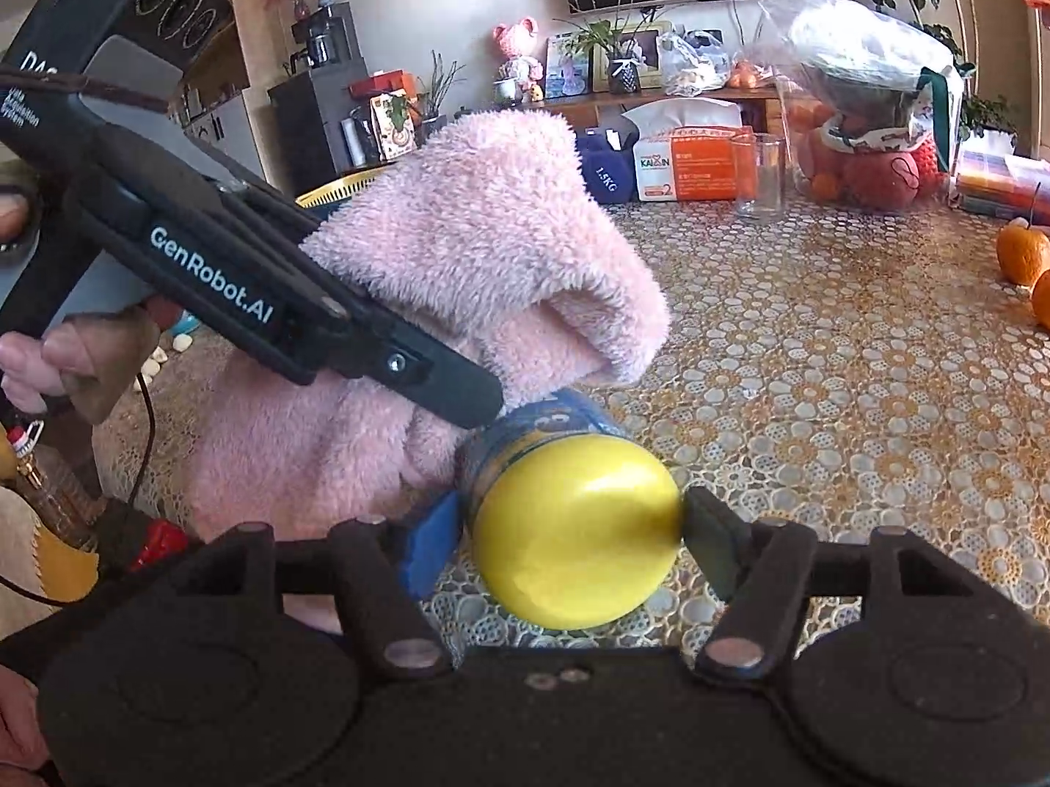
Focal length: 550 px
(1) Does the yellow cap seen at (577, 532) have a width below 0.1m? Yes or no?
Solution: Yes.
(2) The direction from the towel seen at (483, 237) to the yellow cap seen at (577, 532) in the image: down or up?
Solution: down
